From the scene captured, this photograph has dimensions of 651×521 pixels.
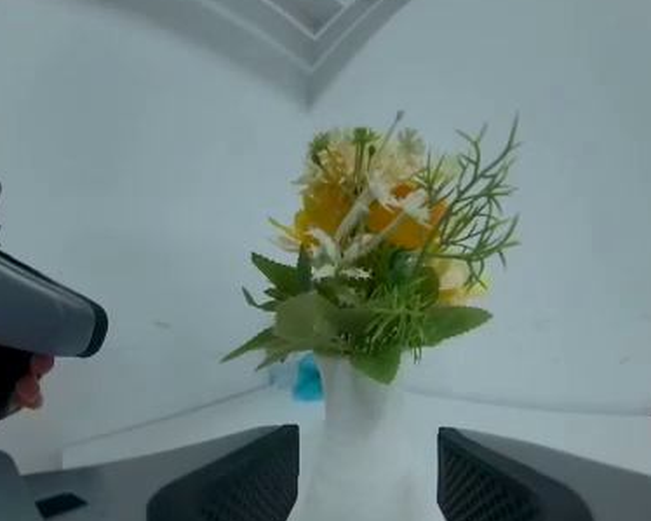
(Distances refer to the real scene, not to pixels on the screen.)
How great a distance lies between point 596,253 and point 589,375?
0.667 ft

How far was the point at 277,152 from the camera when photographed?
670 millimetres

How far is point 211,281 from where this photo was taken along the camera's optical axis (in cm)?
52.2

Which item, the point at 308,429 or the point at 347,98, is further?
the point at 347,98

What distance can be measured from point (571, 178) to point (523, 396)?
0.394m

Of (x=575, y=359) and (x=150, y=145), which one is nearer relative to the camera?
(x=575, y=359)

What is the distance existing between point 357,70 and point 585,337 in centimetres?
83.8

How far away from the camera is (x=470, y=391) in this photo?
15.80 inches

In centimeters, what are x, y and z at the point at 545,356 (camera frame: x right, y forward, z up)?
(36.4, 32.4, -15.0)

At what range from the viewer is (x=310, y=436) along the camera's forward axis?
372 mm

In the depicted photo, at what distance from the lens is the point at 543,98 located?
0.369 metres

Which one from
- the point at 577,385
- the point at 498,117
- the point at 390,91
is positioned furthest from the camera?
the point at 390,91

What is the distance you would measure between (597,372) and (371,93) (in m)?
0.789

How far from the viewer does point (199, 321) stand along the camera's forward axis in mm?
494

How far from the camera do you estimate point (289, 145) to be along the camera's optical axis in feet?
2.297

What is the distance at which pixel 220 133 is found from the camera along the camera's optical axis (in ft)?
1.833

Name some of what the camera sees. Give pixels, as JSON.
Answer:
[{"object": "vase", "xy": [364, 473]}]

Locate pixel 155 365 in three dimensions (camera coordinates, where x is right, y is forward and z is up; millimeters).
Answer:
(-313, 421, -175)
